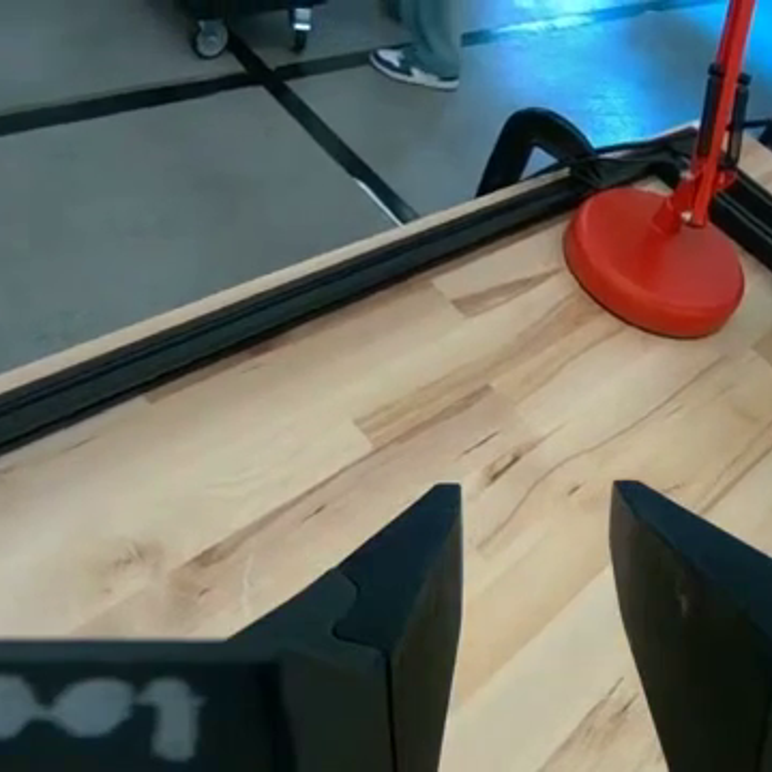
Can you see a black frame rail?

yes

